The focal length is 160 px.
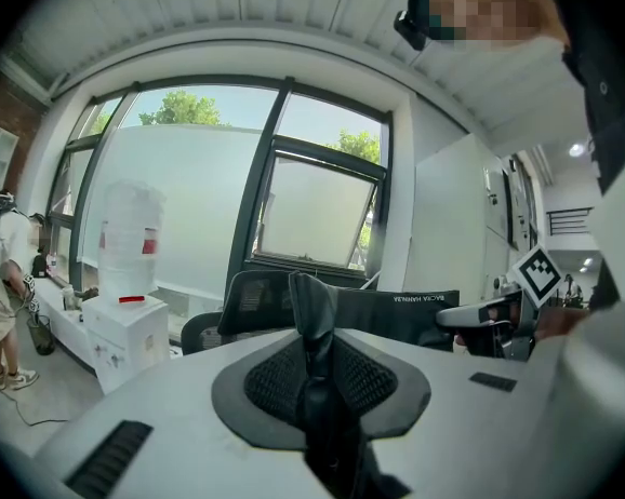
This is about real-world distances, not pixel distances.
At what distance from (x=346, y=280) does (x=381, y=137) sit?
1.265 m

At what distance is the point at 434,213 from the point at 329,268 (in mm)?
693

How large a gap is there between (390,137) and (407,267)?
1.079 metres

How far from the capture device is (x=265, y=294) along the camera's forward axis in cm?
43.0

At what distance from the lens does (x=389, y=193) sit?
1109mm

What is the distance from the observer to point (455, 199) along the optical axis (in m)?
0.576

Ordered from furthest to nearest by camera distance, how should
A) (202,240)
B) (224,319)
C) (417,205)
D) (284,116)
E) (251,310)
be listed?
1. (284,116)
2. (202,240)
3. (417,205)
4. (251,310)
5. (224,319)

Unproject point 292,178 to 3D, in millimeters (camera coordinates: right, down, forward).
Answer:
(-146, -521, 1137)

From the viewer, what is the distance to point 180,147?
0.888 m

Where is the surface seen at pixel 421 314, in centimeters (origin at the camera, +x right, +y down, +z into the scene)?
(13.8, 8.3, 17.5)

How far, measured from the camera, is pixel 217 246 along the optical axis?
0.952 meters

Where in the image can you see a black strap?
(313,328)

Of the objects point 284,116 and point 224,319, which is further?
point 284,116

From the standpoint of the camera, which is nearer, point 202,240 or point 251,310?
point 251,310

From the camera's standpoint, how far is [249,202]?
2.994 feet

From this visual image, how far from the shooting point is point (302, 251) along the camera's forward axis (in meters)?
1.269

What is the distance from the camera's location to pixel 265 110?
102.0 centimetres

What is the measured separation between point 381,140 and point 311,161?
2.288ft
